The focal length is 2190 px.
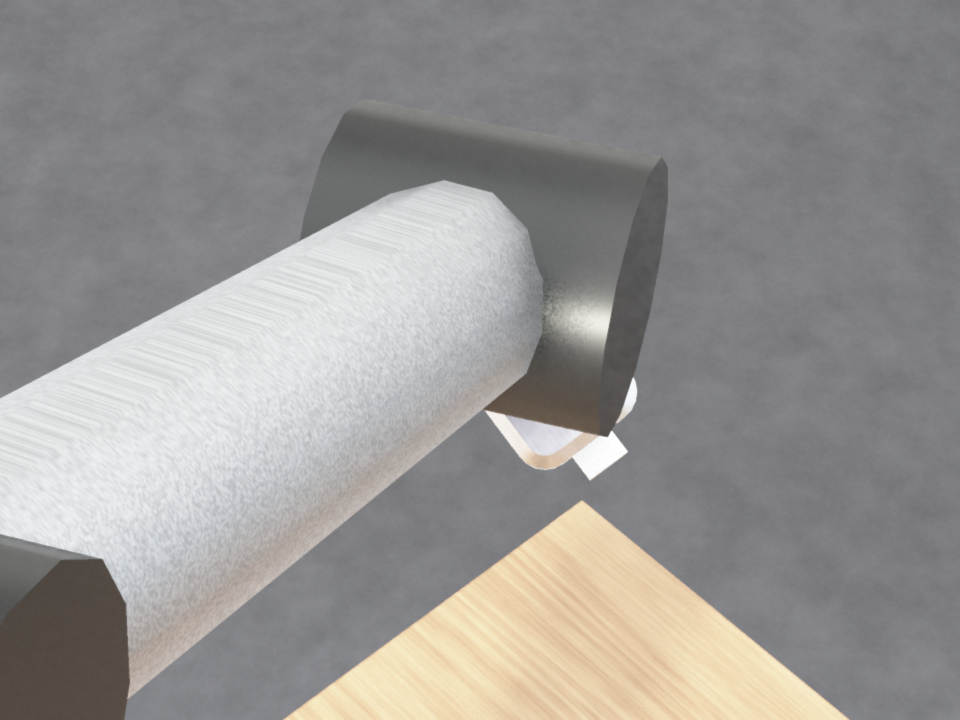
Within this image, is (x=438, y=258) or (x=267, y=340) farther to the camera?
(x=438, y=258)

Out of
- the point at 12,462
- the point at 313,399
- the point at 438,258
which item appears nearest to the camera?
the point at 12,462

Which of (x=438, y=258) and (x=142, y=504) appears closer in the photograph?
(x=142, y=504)

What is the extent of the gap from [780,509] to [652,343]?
273mm

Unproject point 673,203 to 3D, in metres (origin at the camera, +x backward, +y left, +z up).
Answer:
(-2.656, -0.235, 0.190)

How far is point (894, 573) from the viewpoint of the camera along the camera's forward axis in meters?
2.274

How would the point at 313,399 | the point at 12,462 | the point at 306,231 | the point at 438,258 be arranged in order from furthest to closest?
the point at 306,231 > the point at 438,258 > the point at 313,399 > the point at 12,462

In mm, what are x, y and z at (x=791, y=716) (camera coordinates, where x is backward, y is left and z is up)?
(-1049, -149, -171)

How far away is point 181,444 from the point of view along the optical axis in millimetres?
406

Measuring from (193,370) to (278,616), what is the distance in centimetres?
183.7

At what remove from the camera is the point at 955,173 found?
2.691 metres

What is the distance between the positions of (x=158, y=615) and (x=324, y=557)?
191.2 cm

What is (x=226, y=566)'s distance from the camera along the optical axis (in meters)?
0.411

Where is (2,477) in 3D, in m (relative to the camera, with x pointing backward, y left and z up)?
(-0.369, 0.081, -0.020)

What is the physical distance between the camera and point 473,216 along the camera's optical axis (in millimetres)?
553

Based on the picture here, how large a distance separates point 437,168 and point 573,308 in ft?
0.175

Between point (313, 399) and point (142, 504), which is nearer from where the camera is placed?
point (142, 504)

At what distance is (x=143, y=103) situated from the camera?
2.785 metres

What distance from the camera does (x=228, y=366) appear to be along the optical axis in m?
0.435

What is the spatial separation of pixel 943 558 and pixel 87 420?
1.981 m

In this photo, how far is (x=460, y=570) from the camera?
2278mm

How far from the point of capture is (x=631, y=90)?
110.22 inches

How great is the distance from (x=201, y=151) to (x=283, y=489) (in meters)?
2.329
